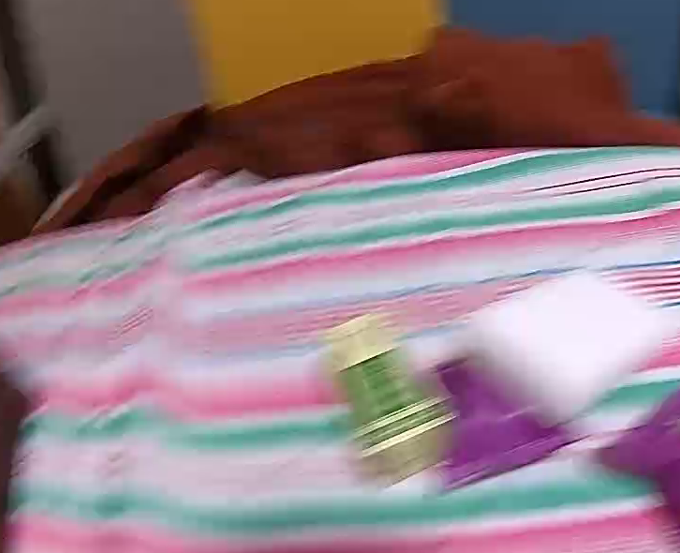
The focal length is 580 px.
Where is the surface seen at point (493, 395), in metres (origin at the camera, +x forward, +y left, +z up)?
(0.206, -0.057, -0.043)

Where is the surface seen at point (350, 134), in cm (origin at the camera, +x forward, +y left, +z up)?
(67.5, -0.9, 17.0)

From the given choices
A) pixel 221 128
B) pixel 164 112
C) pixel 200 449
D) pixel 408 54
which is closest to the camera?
pixel 200 449

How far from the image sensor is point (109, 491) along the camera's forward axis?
0.24 meters

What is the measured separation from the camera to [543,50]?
39.0cm

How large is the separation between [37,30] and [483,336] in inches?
41.94

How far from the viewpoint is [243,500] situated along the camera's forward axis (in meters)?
0.23

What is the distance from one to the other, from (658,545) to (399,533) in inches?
3.95

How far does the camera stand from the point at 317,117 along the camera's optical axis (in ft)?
2.45

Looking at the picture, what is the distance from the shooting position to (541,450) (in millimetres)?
195

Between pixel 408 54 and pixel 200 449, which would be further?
pixel 408 54

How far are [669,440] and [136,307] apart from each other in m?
0.29

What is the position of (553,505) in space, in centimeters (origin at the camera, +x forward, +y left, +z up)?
(19.5, -8.1, -8.5)

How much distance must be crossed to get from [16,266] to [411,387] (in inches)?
15.98

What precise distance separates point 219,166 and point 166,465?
445 mm

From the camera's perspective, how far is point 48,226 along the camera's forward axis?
27.66 inches

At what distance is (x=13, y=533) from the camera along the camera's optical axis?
242mm

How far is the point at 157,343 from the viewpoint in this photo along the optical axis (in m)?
0.30

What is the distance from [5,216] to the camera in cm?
138.6

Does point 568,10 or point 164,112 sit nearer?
point 568,10

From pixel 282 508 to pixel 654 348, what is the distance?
16.9 cm

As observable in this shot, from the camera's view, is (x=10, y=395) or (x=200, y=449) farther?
(x=10, y=395)

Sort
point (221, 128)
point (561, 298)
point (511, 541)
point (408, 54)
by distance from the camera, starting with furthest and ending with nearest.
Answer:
point (408, 54) > point (221, 128) > point (561, 298) > point (511, 541)
